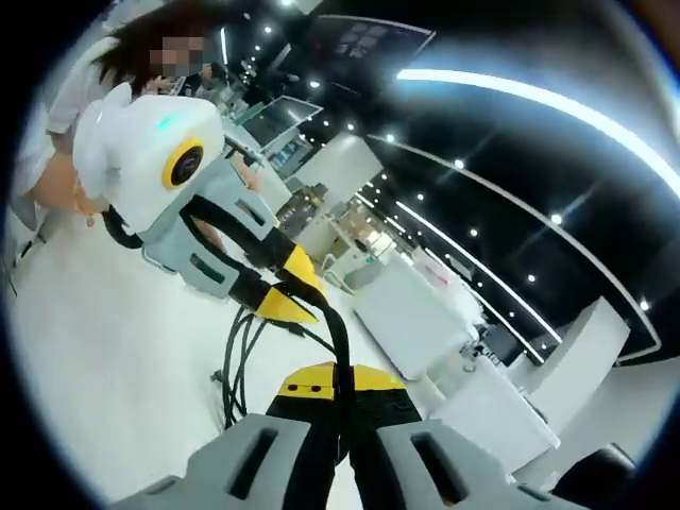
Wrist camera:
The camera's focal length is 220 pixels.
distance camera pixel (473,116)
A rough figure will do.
Estimated at 7 feet.
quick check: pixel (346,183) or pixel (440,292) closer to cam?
Pixel (440,292) is the nearer one.
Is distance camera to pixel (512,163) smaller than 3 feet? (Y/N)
N
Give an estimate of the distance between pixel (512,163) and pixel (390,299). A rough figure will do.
Roughly 9 feet in a straight line.
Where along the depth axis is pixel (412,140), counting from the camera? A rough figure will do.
12 feet from the camera.
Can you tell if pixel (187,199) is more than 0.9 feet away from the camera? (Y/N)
N
